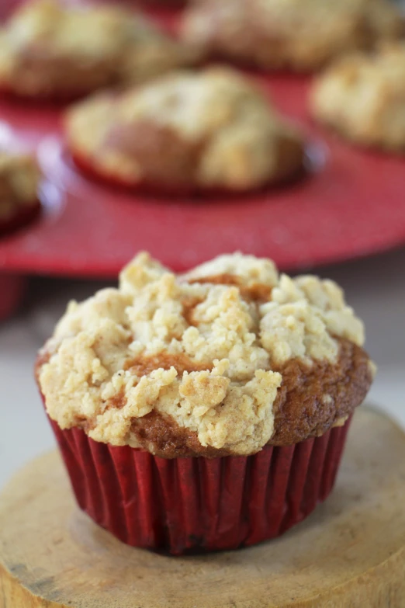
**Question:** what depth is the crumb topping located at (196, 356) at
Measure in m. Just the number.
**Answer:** 0.290

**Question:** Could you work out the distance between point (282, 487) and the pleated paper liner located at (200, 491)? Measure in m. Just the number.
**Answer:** 0.019

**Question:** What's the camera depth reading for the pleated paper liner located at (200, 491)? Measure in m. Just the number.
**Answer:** 0.297

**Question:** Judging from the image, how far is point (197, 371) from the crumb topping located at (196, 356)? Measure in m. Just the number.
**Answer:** 0.005

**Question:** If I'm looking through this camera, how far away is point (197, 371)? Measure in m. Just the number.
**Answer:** 0.286

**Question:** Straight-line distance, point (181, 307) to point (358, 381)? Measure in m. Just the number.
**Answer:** 0.043

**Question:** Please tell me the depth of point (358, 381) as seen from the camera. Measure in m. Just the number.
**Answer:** 0.300

